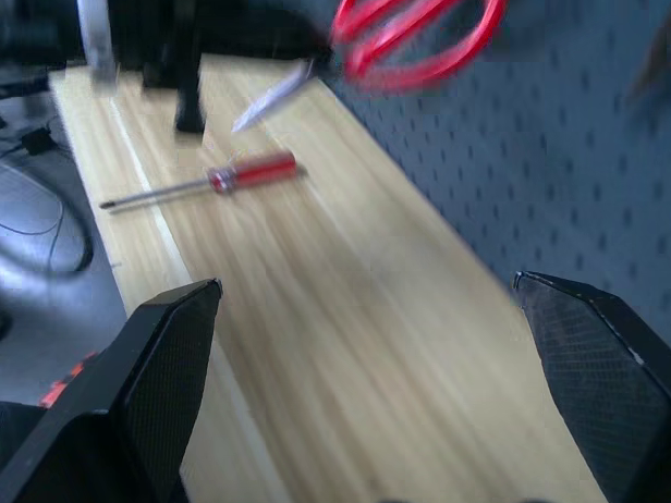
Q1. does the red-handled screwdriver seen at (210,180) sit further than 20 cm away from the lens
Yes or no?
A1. yes

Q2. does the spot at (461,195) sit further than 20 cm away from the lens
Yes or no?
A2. yes

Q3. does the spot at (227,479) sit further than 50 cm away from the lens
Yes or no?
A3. no

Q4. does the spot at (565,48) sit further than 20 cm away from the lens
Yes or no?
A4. yes

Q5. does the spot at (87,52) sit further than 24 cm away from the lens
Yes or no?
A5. no

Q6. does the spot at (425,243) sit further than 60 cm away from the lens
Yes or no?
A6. no

